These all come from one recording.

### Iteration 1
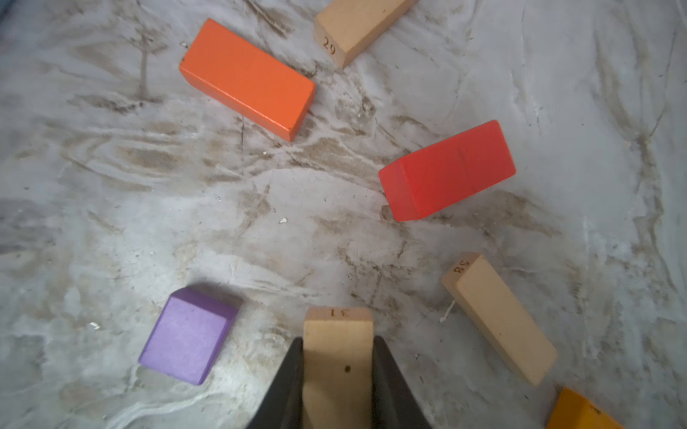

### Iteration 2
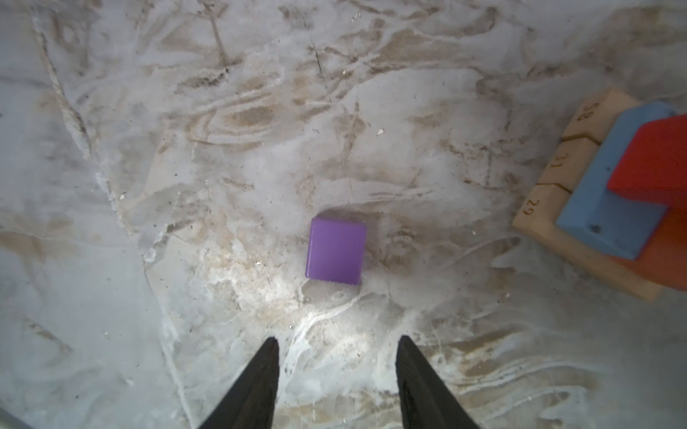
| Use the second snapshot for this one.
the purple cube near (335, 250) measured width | 3 centimeters |
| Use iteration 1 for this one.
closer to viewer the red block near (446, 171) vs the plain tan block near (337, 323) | The plain tan block |
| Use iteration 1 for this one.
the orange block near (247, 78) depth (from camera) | 12 centimeters |
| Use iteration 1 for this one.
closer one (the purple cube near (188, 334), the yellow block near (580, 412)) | The purple cube |
